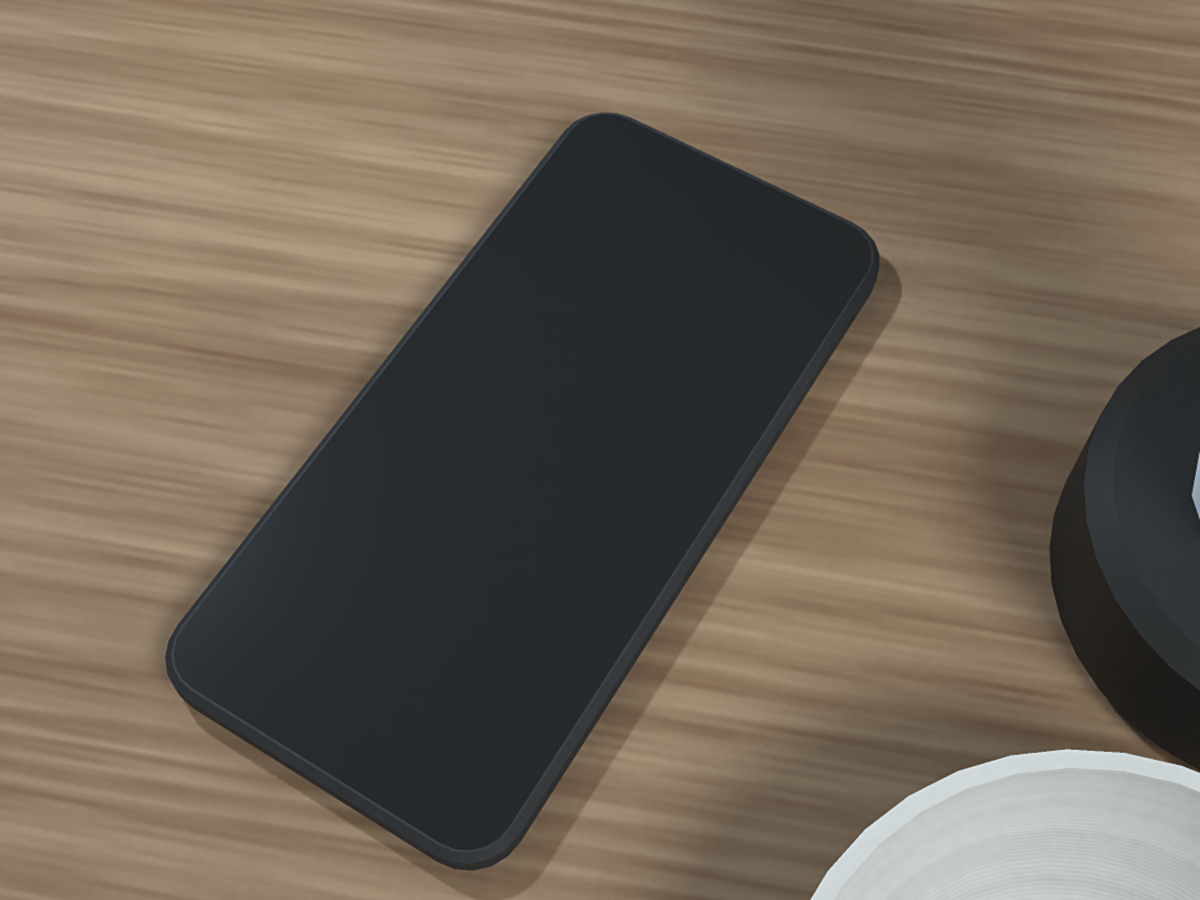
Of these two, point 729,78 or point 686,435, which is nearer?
point 686,435

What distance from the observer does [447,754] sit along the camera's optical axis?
0.964 feet

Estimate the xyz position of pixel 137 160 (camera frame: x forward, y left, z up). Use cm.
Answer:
(36.7, 10.2, 6.4)

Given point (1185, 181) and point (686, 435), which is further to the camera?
point (1185, 181)

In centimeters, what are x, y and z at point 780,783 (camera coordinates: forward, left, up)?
(29.9, -3.3, -6.0)

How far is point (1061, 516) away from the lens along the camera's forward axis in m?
0.309

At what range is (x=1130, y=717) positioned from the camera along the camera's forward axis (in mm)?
298

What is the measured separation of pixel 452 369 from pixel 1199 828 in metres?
0.161

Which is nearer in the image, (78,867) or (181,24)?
(78,867)

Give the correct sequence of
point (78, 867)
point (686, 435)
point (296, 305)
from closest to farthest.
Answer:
point (78, 867) → point (686, 435) → point (296, 305)

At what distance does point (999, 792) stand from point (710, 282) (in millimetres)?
123

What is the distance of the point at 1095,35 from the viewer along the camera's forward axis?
381 millimetres

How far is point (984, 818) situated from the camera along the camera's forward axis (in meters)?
0.272

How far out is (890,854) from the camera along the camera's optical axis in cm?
26.6

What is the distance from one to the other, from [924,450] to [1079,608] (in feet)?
0.158

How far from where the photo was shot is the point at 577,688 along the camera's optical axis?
0.982ft

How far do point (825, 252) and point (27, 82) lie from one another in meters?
0.186

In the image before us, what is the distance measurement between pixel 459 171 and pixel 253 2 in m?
0.071

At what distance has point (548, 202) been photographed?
1.150 feet

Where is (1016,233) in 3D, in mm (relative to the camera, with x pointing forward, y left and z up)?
(355, -89, 46)

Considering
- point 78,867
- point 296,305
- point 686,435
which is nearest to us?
point 78,867

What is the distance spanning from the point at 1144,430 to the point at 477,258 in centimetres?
13.7

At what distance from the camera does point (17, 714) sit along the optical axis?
307mm
